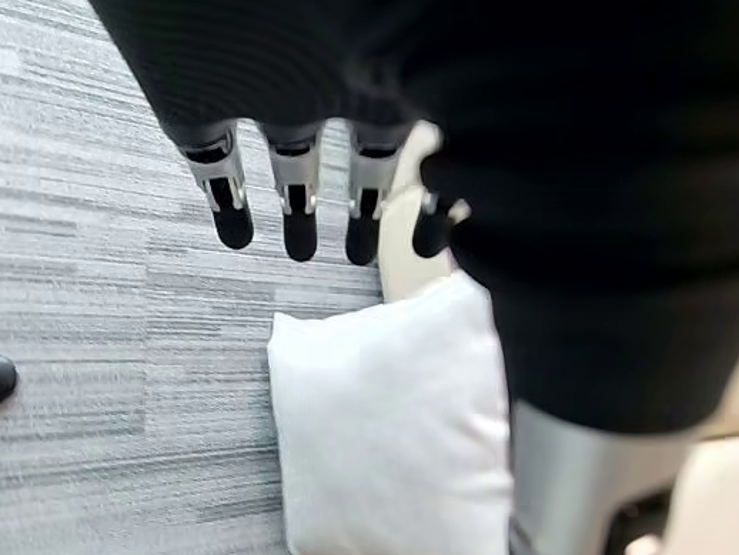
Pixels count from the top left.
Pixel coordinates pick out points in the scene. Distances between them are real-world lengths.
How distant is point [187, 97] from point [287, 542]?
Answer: about 64 cm
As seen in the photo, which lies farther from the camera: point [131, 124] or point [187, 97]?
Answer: point [131, 124]
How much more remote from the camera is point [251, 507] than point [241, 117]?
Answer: about 48 cm
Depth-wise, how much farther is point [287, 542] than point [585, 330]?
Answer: about 53 cm
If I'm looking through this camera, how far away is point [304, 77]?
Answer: about 8 cm
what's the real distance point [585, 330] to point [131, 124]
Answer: about 72 cm
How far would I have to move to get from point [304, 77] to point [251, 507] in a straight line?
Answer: about 62 cm
